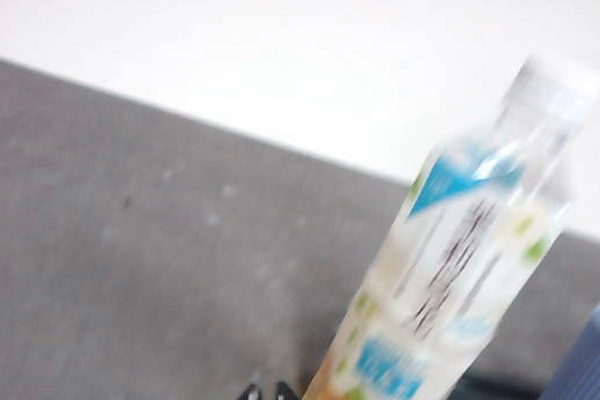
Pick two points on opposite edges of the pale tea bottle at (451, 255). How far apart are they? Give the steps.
Actual size ≈ 5.8 cm
Edges: (396, 219), (515, 297)
Size in pixels = √((515 − 396)² + (297 − 219)²) = 142 px
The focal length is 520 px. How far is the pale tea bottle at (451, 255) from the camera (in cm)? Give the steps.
Distance = focal length × actual size ÷ size in pixels = 520 × 5.8 ÷ 142 = 21.2 cm
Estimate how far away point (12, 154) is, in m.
0.46
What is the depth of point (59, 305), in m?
0.32
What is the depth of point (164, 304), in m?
0.36
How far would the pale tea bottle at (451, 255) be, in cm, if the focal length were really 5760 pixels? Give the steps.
Distance = focal length × actual size ÷ size in pixels = 5760 × 5.8 ÷ 142 = 235.3 cm
